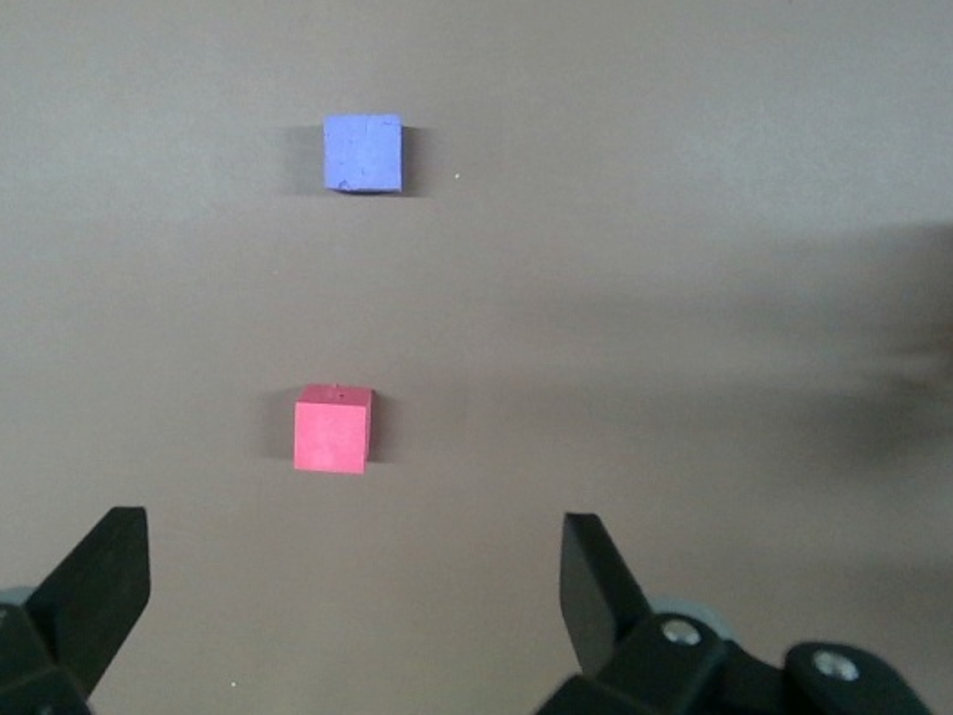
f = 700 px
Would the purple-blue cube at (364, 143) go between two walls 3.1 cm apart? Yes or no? no
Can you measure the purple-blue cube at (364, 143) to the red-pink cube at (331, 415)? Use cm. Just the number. 22.6
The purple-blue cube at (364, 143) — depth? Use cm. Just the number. 56.6
